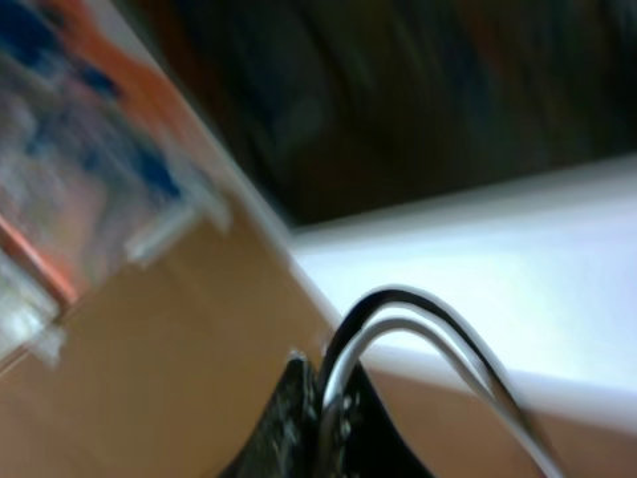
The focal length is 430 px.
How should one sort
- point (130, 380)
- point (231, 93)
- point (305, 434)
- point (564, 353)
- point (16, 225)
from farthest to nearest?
point (231, 93), point (130, 380), point (16, 225), point (564, 353), point (305, 434)

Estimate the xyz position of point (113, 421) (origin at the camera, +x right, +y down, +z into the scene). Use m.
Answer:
(-0.423, 0.376, 0.879)

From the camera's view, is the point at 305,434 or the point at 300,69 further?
the point at 300,69

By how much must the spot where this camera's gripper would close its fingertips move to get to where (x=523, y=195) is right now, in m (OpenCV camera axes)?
(0.271, -0.091, 0.473)

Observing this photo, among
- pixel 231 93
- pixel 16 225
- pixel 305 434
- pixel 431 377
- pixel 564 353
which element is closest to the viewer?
pixel 305 434

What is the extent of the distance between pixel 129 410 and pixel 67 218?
42.1cm

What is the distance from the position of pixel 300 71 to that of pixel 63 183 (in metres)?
0.582

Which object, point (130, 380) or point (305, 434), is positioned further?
point (130, 380)

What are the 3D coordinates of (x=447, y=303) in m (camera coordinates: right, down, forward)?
(0.234, 0.117, 0.785)

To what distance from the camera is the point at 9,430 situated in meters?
0.791

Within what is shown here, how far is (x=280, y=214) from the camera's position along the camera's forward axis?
111.8 centimetres

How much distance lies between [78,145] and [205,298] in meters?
0.425

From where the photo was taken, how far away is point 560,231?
1.747 feet

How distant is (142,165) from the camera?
0.958m

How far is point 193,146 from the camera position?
1020mm

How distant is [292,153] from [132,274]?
486mm

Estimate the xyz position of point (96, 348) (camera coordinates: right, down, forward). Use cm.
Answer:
(-45.7, 22.5, 87.6)

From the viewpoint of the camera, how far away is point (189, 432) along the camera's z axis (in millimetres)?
952

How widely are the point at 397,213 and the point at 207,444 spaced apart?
2.195 ft

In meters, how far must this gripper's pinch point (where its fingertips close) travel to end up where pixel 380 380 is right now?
1.037

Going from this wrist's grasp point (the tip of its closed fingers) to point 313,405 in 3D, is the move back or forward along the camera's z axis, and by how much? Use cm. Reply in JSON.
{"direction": "back", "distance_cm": 2.5}

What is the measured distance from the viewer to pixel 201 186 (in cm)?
102.0

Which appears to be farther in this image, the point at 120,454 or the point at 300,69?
the point at 300,69

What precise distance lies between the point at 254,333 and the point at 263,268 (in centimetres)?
16.0

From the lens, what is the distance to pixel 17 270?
32.28 inches

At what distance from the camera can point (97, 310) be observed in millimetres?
883

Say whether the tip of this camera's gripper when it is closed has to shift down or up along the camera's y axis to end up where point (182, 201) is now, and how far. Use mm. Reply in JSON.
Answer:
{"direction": "up", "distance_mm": 122}
